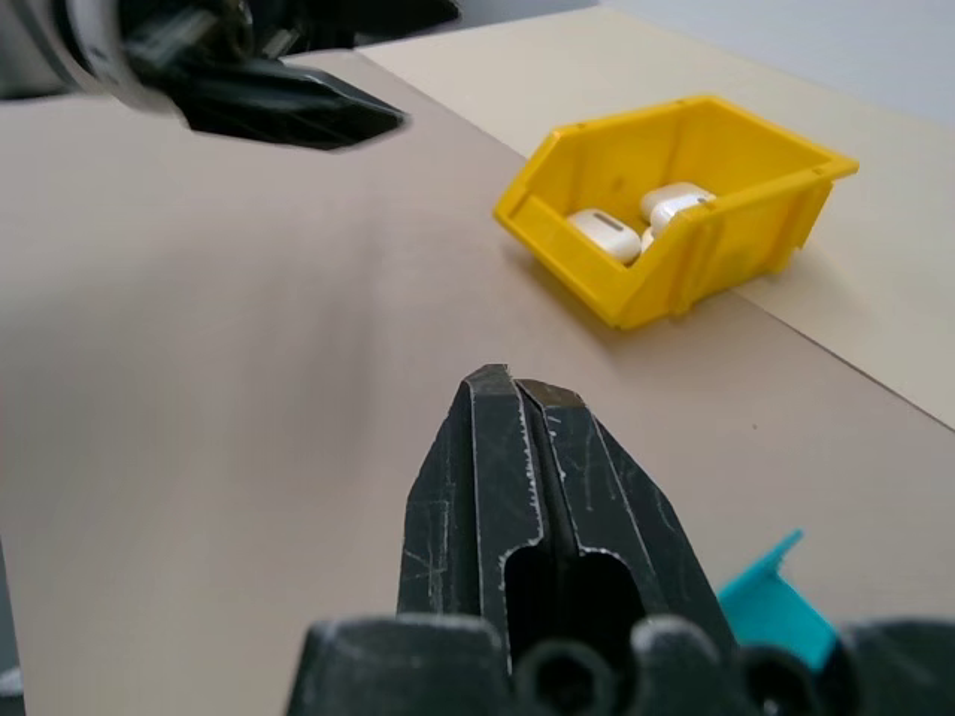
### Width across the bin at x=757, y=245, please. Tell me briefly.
14.6 cm

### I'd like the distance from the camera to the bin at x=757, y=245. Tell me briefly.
Somewhere near 33.3 cm.

